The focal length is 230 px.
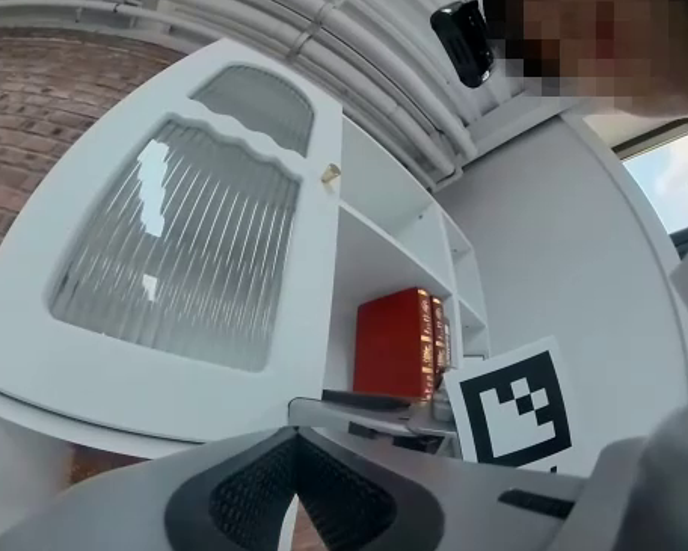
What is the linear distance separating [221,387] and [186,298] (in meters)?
0.08

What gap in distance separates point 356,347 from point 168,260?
0.45m

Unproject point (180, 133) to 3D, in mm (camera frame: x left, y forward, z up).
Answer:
(173, 201, 170)

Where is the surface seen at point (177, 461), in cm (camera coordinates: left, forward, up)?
(5.6, 4.9, -6.5)

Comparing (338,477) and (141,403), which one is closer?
(338,477)

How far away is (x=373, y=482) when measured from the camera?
55 mm

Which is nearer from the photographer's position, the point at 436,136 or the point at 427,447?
the point at 427,447

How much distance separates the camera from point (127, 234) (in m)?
0.13

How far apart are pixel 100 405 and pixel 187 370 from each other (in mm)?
67

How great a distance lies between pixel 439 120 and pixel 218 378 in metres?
1.33

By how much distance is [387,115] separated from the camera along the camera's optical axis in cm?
101.3

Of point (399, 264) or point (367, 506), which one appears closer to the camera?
point (367, 506)

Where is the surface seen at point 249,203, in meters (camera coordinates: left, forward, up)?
(0.097, 0.227, 0.080)

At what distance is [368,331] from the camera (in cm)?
52.2

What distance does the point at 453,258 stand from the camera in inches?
35.65

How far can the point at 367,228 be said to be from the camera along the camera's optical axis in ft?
1.27

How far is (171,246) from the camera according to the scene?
0.517 feet

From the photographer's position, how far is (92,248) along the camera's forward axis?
11.0 centimetres

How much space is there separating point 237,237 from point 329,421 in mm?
180

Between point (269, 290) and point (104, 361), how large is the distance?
5.77 inches

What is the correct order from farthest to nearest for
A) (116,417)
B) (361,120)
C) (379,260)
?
(361,120)
(379,260)
(116,417)

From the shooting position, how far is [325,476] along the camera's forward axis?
0.231 ft

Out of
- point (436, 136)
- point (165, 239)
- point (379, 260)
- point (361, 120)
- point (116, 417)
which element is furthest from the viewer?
point (436, 136)
